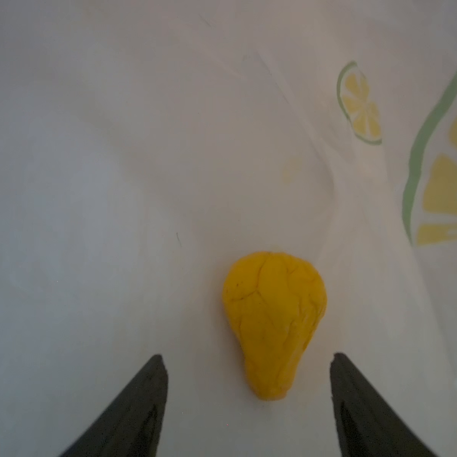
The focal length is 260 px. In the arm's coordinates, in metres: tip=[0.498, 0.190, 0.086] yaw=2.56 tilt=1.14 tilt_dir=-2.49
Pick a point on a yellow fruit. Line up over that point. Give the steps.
Yellow fruit: pixel (275, 297)
Where the gripper would land: (170, 377)
Error right in the picture ~ 0.039 m
Error up in the picture ~ 0.037 m
Picture right, in the arm's axes = (cos(yaw), sin(yaw)) = (cos(2.56), sin(2.56)) = (-0.836, 0.549)
Picture up, in the arm's axes = (-sin(yaw), cos(yaw)) = (-0.549, -0.836)
Move = error right * picture right + error up * picture up = 0.039 * (-0.836, 0.549) + 0.037 * (-0.549, -0.836) = (-0.053, -0.010) m
Target = tip + move = (0.498, 0.190) + (-0.053, -0.010) = (0.445, 0.180) m
Length of the move = sqrt((-0.053)**2 + (-0.010)**2) = 0.054 m
Lined up to begin with (within 0.02 m)? 0.054 >= 0.02, so no
